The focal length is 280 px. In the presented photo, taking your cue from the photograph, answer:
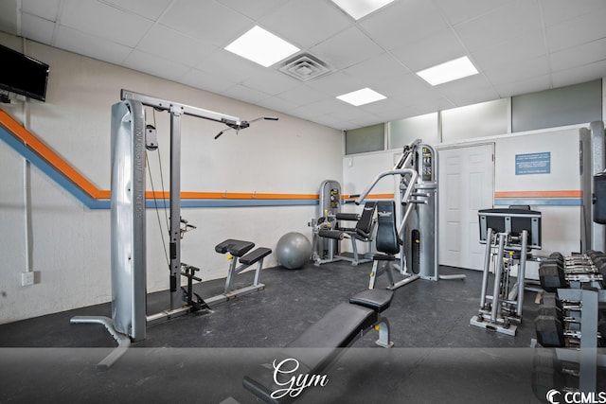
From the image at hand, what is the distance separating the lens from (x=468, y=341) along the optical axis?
90.0 inches

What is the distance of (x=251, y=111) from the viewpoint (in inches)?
180

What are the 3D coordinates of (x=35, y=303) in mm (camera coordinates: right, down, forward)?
(-2668, 1011, 2756)

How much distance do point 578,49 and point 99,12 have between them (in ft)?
15.3

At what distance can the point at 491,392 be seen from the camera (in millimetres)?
1675

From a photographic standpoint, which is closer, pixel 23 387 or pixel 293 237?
pixel 23 387

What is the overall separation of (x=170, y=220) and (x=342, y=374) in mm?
1990

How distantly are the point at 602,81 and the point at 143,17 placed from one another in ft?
17.6

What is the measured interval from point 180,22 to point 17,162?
6.83ft

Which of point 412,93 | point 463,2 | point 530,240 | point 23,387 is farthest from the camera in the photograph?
point 412,93

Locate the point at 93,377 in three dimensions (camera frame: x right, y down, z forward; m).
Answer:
(-1.39, 1.16, 1.83)

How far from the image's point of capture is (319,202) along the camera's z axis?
220 inches

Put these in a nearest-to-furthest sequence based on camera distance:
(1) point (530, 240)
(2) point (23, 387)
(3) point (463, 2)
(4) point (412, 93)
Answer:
(2) point (23, 387)
(3) point (463, 2)
(1) point (530, 240)
(4) point (412, 93)

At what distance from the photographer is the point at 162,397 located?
165cm

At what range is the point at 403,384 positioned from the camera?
1755mm

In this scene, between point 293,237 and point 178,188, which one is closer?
point 178,188

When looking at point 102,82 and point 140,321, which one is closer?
point 140,321

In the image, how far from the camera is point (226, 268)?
13.9ft

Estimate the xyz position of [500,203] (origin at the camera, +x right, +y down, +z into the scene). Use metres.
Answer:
(3.05, 0.03, 4.27)

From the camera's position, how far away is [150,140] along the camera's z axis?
2434 millimetres

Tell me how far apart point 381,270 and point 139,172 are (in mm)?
2764

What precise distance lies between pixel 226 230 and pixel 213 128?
5.05 feet

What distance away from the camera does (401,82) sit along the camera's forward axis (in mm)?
3756
